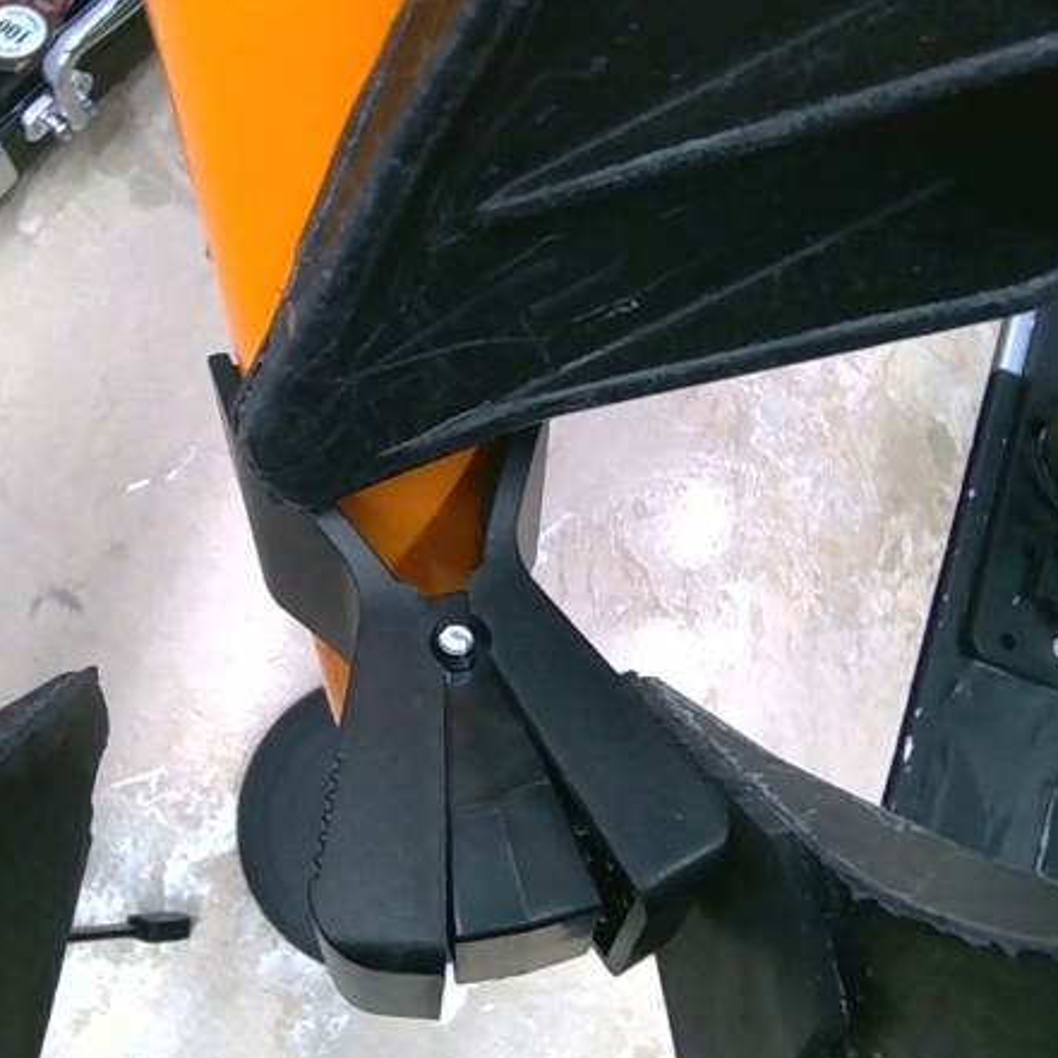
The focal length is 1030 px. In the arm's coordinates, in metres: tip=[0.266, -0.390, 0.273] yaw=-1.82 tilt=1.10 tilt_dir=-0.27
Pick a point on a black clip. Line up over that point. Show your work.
Black clip: at (529, 821)
Where the gripper would land: (358, 693)
Gap right in the image ≈ 0.017 m
Gap up in the image ≈ -0.016 m
Image right, in the arm's axes = (cos(yaw), sin(yaw)) = (cos(-1.82), sin(-1.82)) = (-0.247, -0.969)
Image up, in the arm's axes = (-sin(yaw), cos(yaw)) = (0.969, -0.247)
Move = gap right * image right + gap up * image up = 0.017 * (-0.247, -0.969) + (-0.016) * (0.969, -0.247) = (-0.020, -0.013) m
Goal = tip + move = (0.266, -0.390) + (-0.020, -0.013) = (0.246, -0.403) m
Length of the move = sqrt((-0.020)^2 + (-0.013)^2) = 0.024 m
Lined up before moving (within 0.02 m)? 0.024 >= 0.02, so no
